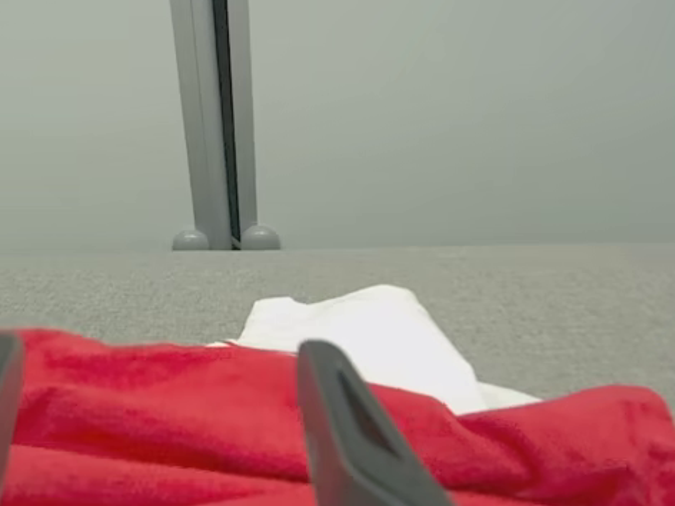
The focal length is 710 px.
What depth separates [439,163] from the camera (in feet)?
2.231

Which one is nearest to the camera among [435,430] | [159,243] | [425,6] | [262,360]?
[435,430]

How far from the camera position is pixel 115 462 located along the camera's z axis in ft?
0.676

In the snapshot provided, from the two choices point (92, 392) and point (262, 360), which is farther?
point (262, 360)

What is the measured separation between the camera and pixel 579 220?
2.316ft

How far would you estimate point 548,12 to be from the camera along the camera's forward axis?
0.625 metres

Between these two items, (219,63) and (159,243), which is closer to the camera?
(219,63)

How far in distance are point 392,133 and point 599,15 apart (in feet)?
0.583

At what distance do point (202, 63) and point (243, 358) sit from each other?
43.8 centimetres

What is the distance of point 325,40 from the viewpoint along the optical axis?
629 mm

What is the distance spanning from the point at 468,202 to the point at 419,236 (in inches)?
2.08

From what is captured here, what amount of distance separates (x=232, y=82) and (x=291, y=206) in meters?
0.131

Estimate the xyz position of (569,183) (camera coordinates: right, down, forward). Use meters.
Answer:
(0.199, -0.059, 0.691)

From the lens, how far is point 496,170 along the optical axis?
2.243ft

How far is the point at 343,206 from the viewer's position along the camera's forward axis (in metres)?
0.698

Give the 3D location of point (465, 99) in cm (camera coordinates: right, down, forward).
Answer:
(10.4, -13.0, 65.4)

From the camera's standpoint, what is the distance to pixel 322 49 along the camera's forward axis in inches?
24.89

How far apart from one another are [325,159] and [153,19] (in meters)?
0.199

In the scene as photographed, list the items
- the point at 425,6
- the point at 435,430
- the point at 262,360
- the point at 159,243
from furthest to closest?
the point at 159,243 → the point at 425,6 → the point at 262,360 → the point at 435,430

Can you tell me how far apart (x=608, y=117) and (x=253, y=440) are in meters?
0.536

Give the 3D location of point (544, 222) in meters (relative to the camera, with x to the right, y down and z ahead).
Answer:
(0.183, -0.026, 0.707)

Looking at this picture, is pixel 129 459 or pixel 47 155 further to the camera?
pixel 47 155

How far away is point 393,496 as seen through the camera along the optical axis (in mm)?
79
